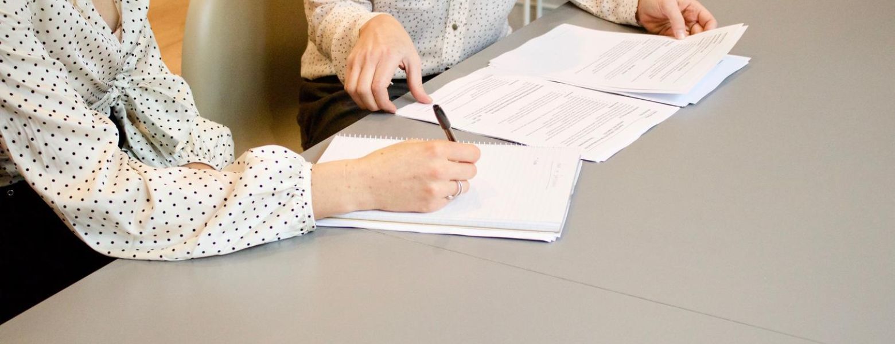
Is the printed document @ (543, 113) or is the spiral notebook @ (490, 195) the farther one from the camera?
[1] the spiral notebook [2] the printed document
2
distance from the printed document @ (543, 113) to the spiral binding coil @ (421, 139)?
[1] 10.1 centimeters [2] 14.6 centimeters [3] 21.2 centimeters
2
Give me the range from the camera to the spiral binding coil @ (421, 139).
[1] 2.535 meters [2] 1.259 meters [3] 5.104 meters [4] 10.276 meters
2
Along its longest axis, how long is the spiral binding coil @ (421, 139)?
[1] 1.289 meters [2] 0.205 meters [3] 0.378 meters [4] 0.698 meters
2
